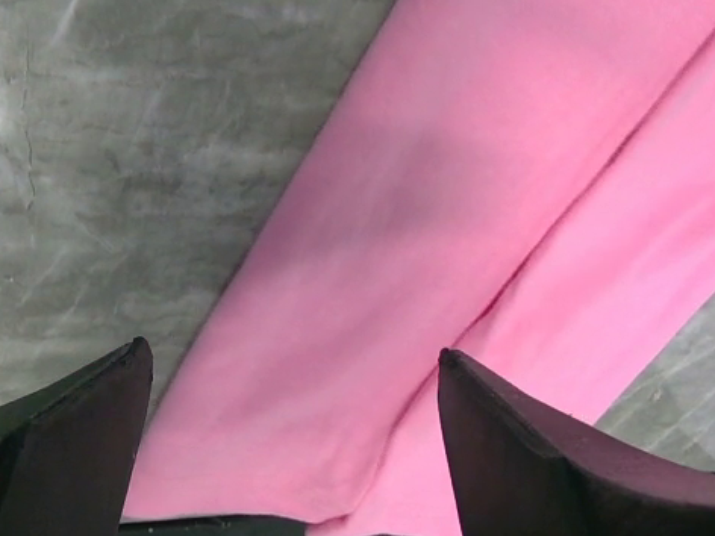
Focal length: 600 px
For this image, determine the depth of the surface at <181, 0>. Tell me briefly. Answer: 14.5 centimetres.
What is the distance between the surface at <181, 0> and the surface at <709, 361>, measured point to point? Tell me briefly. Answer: Straight line: 32.9 centimetres.
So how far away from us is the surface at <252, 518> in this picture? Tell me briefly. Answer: 26.5 centimetres, roughly.
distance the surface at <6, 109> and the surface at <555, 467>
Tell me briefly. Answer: I get 14.6 centimetres.
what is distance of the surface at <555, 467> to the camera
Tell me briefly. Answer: 7.8 centimetres.
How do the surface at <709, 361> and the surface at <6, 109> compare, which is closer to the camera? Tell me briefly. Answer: Pretty sure it's the surface at <6, 109>.
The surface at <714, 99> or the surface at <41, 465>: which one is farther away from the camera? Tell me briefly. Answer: The surface at <714, 99>, I'd say.
